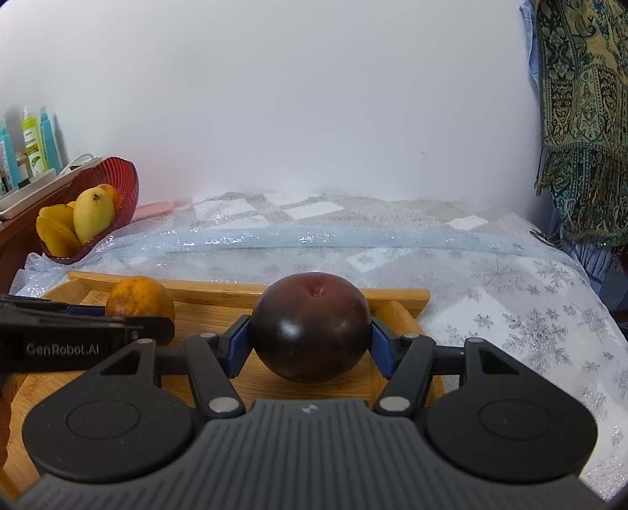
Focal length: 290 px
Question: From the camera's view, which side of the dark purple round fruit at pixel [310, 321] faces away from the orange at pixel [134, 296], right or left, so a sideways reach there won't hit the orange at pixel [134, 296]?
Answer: right

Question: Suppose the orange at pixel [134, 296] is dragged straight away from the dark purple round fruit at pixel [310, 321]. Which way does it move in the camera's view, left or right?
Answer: left

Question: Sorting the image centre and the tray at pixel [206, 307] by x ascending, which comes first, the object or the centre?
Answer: the object

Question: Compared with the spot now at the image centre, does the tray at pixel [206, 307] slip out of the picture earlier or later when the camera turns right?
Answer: earlier

